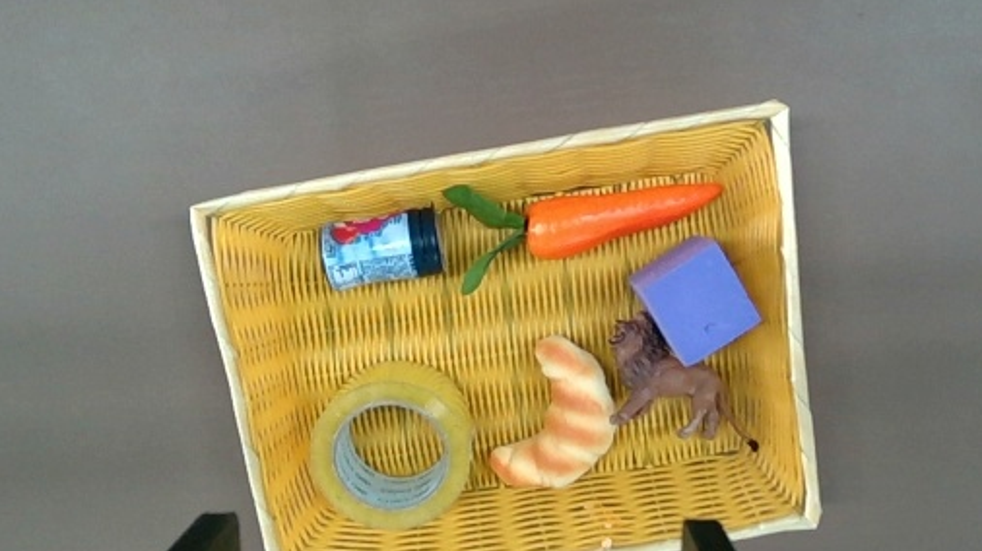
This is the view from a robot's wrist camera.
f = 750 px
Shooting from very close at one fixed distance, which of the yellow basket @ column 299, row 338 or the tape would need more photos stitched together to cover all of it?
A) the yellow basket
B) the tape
A) the yellow basket
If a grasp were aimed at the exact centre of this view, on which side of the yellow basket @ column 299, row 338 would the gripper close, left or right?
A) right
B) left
A) right
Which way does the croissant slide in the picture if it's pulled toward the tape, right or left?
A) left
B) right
A) left
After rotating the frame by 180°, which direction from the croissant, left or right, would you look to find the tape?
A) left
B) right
B) right
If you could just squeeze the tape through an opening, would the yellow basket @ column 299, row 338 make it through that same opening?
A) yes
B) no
B) no
